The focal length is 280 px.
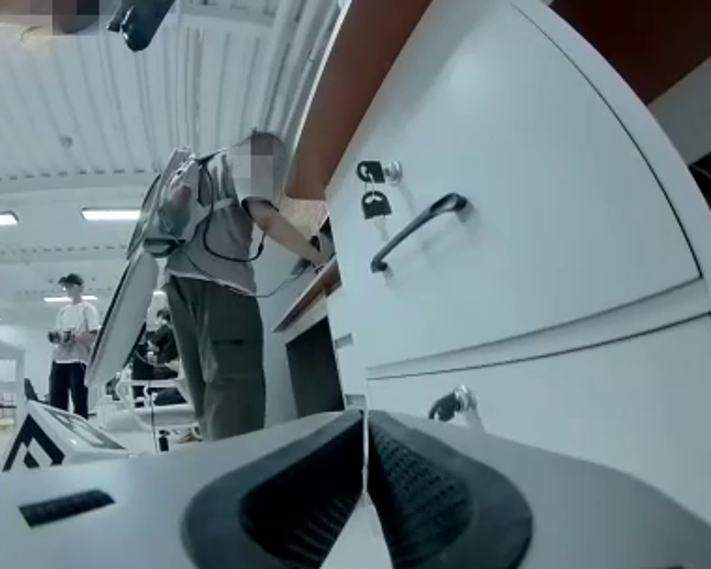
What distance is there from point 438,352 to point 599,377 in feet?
0.359

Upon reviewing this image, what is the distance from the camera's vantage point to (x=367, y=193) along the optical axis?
214 millimetres

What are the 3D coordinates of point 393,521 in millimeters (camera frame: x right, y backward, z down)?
(12, -80, 80)

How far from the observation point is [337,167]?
35.0 cm

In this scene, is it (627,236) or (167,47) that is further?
(167,47)

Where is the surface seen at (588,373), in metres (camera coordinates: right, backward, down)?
(0.108, -0.106, 0.043)

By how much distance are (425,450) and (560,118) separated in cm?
15.0

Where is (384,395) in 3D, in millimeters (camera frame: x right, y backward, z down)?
(29, -283, 116)

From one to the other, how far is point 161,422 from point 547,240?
1572 mm

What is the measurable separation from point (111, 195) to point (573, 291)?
3869 mm

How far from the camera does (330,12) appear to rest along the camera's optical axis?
4.433 feet

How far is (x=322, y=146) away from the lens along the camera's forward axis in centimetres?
31.5

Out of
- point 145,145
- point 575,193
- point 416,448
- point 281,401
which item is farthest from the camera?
point 145,145

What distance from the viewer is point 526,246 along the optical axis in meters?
0.130

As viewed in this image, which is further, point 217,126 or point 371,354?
point 217,126

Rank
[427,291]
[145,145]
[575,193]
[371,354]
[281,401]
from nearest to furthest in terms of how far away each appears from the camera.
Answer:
[575,193] < [427,291] < [371,354] < [281,401] < [145,145]

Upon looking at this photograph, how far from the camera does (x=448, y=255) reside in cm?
18.3

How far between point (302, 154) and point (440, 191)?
207 mm

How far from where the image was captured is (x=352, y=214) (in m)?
0.314

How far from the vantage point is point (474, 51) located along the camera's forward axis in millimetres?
139

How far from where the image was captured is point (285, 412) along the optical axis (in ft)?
4.318

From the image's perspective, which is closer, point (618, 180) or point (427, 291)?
point (618, 180)

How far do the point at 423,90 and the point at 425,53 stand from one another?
33 millimetres
